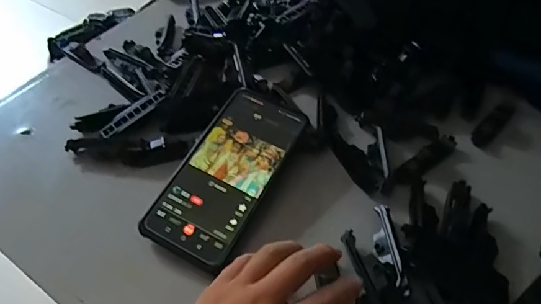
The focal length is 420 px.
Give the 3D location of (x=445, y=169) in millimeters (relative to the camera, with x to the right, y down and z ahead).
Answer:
(166, 16, 397)

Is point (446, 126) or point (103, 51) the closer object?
point (446, 126)

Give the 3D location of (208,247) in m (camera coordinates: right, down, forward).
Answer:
(-0.050, 0.077, 0.335)

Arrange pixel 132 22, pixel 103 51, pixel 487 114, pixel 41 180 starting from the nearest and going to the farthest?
pixel 41 180 < pixel 487 114 < pixel 103 51 < pixel 132 22

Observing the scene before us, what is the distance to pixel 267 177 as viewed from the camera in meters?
0.366

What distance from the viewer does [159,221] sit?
34.5 cm

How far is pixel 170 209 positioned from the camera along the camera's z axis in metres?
0.351

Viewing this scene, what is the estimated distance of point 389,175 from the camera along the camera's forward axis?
0.387 m

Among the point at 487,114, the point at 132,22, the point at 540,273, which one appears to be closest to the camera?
the point at 540,273

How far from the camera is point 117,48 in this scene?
51.3 centimetres

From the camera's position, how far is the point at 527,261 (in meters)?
0.338

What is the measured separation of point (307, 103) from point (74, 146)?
241 millimetres

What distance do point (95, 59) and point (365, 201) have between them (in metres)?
0.352

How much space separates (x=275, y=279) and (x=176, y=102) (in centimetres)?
24.0

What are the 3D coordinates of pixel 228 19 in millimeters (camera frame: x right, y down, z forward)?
(-53, -165, 522)

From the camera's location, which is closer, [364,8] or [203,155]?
[203,155]

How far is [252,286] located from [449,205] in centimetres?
20.1

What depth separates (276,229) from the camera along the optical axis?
0.353 metres

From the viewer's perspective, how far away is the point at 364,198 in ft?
1.233

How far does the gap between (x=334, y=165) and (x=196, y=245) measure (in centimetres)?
14.9

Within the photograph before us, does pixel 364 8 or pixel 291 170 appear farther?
pixel 364 8

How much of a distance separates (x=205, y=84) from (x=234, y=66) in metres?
0.038

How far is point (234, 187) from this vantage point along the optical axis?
0.362 meters
